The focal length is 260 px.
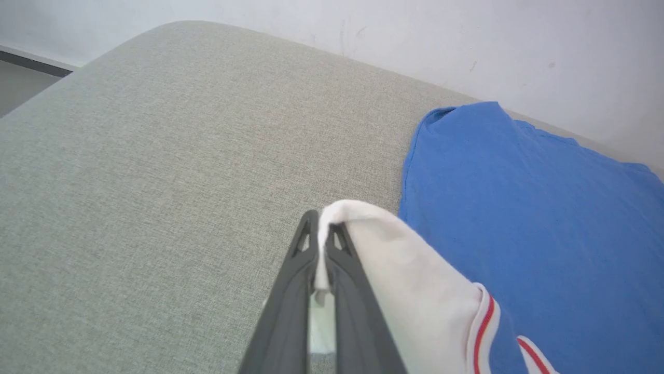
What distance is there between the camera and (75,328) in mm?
142

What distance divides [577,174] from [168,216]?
0.409m

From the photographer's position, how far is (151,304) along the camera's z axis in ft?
0.506

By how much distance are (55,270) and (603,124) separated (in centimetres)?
83.7

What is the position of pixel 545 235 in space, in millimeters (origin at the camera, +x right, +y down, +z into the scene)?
(187, 48, 216)

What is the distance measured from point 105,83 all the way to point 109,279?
8.98 inches

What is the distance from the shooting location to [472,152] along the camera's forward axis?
0.268 metres

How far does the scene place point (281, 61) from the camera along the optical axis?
13.86 inches

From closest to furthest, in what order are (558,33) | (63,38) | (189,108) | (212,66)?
(189,108) < (212,66) < (558,33) < (63,38)

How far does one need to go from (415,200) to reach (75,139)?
30.0 centimetres

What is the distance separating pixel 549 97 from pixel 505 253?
1.566 ft

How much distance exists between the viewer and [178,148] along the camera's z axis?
22.1cm

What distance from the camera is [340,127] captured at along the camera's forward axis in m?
0.267

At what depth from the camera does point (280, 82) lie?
0.312 m

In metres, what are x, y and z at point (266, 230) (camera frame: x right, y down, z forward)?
(-0.046, 0.037, 0.187)

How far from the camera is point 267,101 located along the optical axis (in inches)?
11.06

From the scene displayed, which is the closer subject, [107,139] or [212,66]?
[107,139]

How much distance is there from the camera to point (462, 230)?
0.208 m

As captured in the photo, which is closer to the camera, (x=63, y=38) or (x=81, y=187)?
(x=81, y=187)

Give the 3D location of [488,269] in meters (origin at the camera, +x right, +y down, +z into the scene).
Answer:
(0.120, 0.068, 0.190)

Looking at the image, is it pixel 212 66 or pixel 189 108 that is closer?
pixel 189 108

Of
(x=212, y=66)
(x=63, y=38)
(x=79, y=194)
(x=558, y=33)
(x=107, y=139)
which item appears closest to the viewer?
(x=79, y=194)

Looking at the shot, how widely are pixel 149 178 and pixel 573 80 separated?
68.4cm
